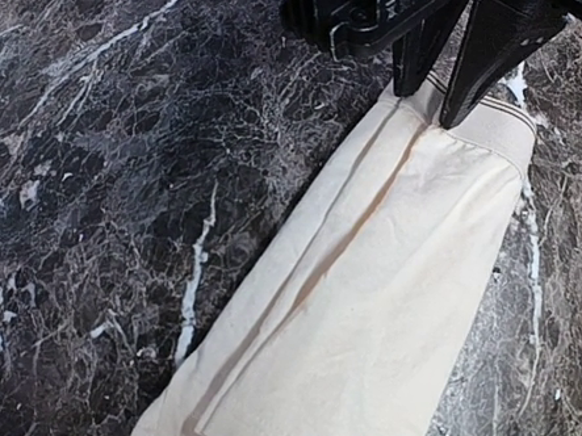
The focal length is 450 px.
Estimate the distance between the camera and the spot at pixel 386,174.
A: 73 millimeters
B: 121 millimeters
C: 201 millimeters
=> C
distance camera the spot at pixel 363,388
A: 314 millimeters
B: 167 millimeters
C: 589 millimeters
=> B
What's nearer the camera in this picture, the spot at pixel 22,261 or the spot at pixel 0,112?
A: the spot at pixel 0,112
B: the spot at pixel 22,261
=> B
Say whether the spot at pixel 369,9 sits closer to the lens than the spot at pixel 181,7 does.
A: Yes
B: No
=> A
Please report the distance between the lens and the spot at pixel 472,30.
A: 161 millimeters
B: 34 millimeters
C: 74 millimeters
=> A
